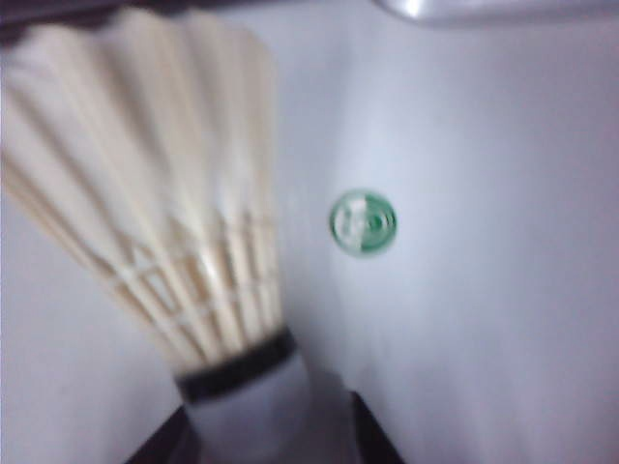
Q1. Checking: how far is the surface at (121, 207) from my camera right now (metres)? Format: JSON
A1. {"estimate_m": 0.118}

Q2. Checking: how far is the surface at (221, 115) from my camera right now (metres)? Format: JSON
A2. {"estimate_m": 0.127}

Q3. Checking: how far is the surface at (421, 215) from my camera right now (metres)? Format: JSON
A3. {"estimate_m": 0.117}

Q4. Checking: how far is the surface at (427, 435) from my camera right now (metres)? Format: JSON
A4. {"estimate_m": 0.103}

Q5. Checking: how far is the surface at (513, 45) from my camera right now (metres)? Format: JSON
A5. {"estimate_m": 0.131}

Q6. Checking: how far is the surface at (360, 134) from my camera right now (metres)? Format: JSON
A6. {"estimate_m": 0.124}

